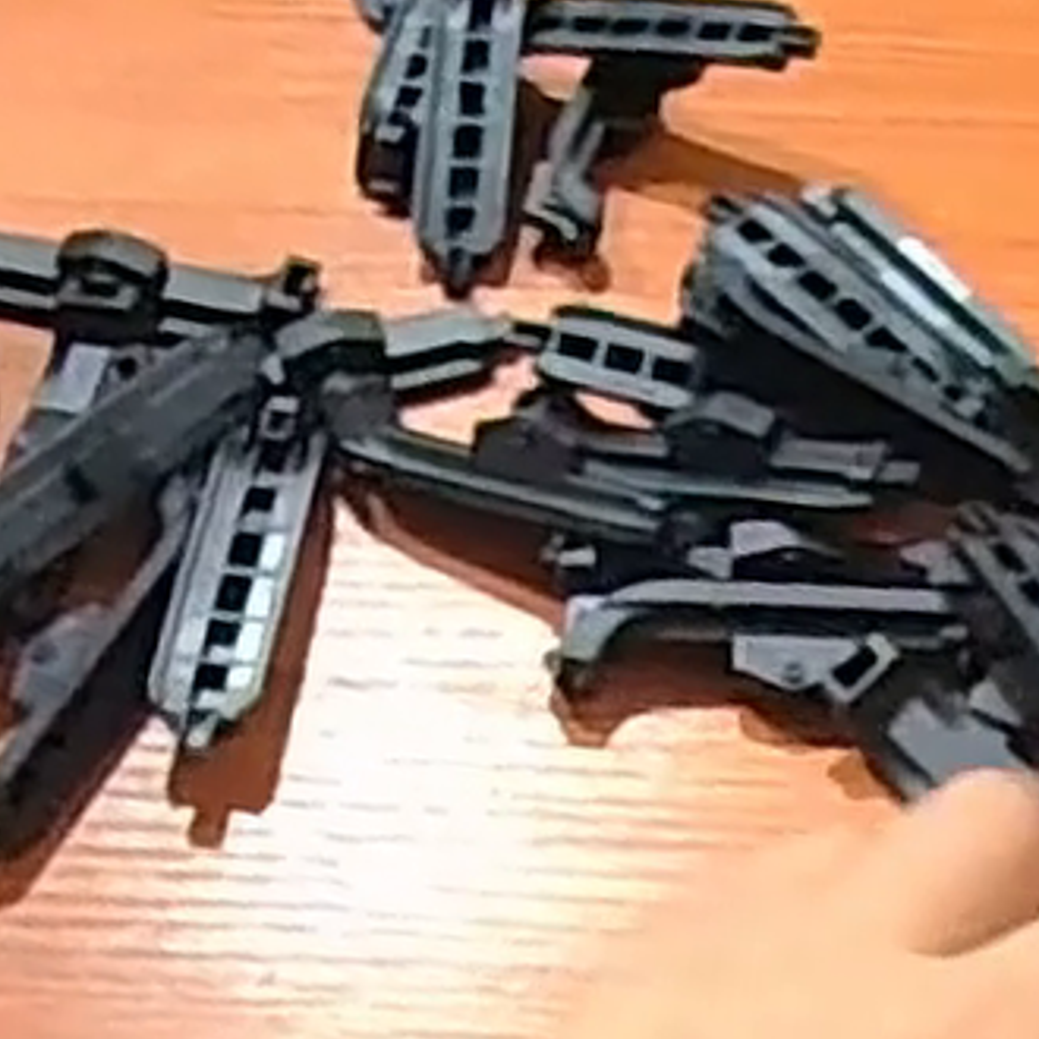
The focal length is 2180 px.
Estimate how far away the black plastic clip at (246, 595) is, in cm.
38.1
